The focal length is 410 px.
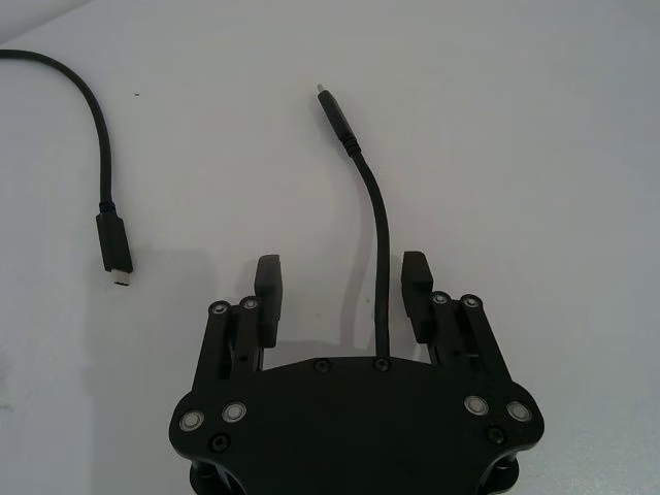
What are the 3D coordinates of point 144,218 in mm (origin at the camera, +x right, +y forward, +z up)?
(-84, 184, 14)

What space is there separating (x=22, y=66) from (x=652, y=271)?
328mm

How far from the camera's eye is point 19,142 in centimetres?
20.2

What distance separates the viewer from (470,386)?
3.85 inches

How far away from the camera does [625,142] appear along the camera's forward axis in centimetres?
19.3

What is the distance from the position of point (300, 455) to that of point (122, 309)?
12.0 centimetres

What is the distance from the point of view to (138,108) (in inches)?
8.10

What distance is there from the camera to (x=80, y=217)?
186 mm

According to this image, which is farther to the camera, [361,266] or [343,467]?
[361,266]

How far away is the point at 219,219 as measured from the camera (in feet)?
0.602

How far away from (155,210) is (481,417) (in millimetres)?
158

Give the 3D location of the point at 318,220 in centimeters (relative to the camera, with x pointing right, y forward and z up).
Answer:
(-0.5, 18.3, 1.3)

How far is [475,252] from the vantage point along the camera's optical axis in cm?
17.5

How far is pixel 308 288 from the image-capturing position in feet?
0.566

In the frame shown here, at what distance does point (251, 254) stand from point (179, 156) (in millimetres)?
63

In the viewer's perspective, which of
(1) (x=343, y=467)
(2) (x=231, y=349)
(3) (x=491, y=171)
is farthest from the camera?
(3) (x=491, y=171)

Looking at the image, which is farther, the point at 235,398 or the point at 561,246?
the point at 561,246
